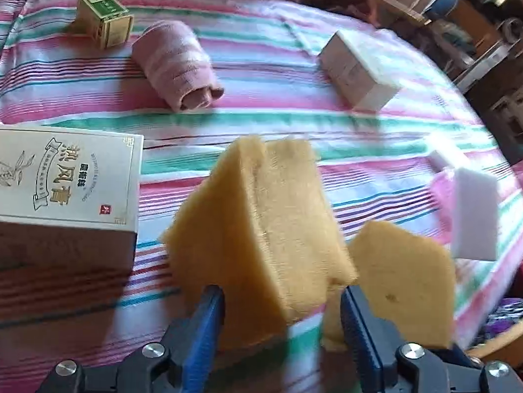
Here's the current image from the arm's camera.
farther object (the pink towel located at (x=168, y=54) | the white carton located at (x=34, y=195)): pink towel
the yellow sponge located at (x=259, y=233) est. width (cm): 8
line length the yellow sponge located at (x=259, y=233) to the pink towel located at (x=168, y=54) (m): 0.16
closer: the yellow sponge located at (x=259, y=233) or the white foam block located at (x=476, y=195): yellow sponge
